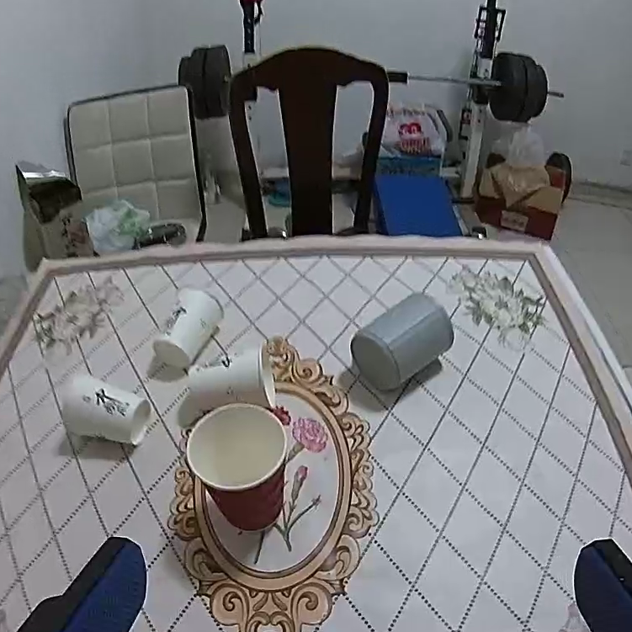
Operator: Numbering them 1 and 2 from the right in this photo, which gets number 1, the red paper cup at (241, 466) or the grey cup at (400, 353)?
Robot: the grey cup
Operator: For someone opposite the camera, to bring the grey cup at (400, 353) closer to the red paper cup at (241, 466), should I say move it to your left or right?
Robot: right
